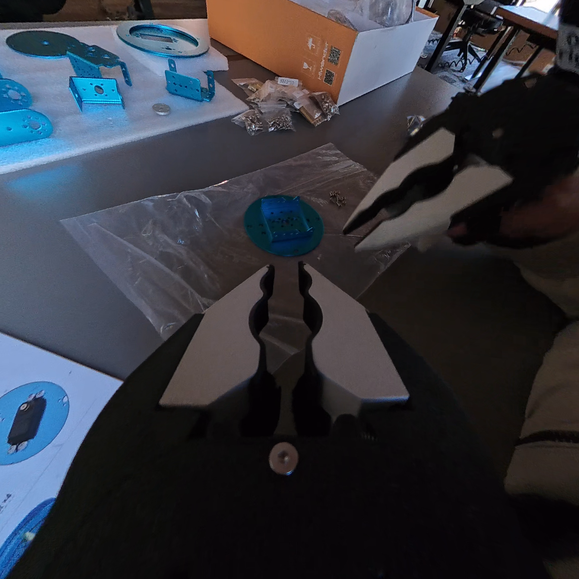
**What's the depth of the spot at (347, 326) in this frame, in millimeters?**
approximately 88mm

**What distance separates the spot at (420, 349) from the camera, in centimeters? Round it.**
approximately 20cm

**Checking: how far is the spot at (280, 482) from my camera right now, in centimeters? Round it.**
approximately 5cm

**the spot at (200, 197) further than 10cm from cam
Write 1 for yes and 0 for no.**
1

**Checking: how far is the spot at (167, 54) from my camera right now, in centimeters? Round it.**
approximately 32cm

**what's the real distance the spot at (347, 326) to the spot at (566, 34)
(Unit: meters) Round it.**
approximately 0.21m

